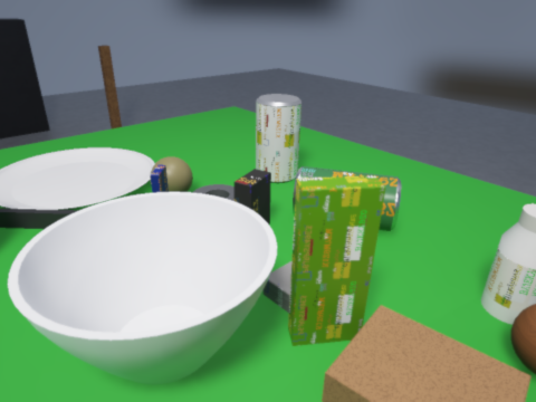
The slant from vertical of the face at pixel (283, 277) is 90°.
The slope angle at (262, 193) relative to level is 90°.
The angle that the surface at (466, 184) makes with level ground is 0°.
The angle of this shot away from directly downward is 63°.
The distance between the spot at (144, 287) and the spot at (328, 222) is 0.178 m.
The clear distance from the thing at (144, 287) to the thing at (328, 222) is 0.014 m.
